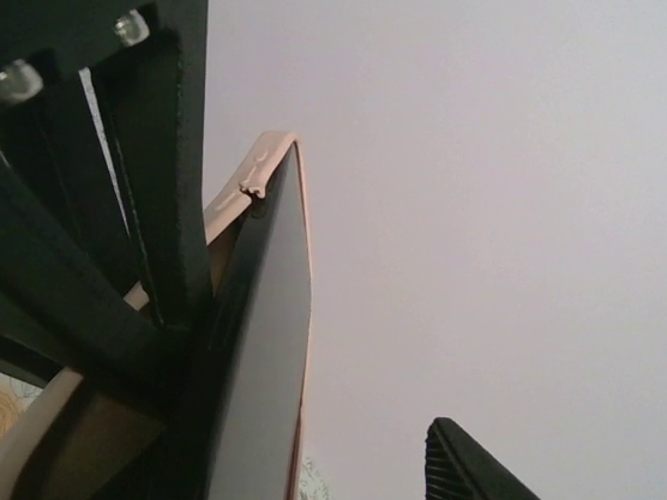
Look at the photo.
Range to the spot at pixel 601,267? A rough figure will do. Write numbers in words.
Forty-two centimetres.
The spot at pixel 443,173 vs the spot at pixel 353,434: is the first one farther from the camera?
No.
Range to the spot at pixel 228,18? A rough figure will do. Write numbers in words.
Forty-seven centimetres.
